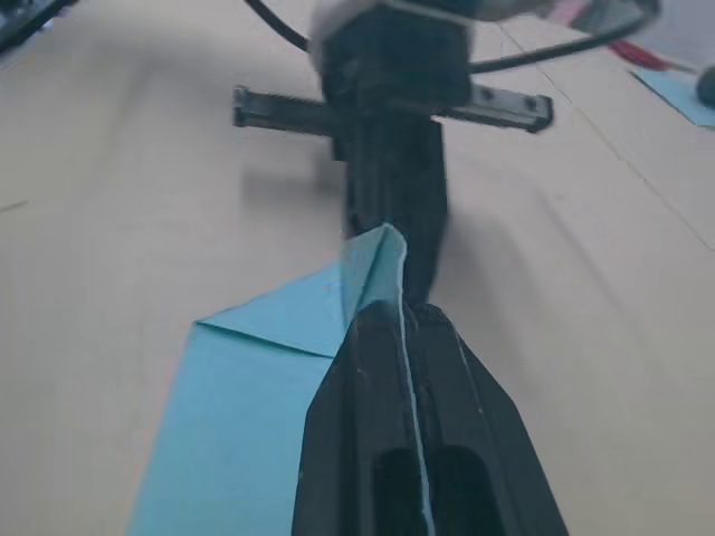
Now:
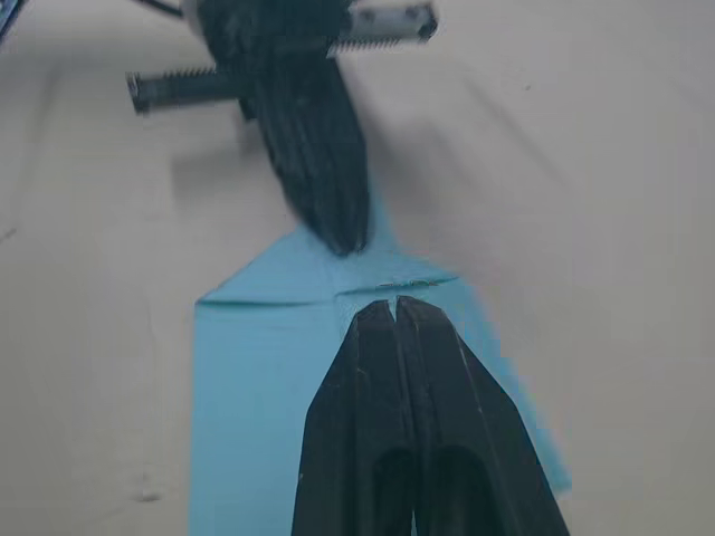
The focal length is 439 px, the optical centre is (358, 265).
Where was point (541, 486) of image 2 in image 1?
on the gripper
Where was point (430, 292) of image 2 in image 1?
hidden
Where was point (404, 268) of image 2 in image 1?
hidden
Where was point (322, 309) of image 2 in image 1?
hidden
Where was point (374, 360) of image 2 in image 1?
on the gripper
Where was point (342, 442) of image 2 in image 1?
on the gripper
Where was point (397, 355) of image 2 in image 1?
on the gripper
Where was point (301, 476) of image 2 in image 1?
on the gripper
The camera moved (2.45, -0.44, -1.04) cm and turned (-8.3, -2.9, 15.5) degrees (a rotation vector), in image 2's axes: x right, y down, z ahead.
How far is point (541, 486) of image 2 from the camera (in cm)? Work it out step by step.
In image 1: it moves with the camera, so can't triangulate
Depth ≈ 5.6 cm
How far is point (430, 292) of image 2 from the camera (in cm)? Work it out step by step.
In image 1: hidden, so can't triangulate
Depth ≈ 15.2 cm
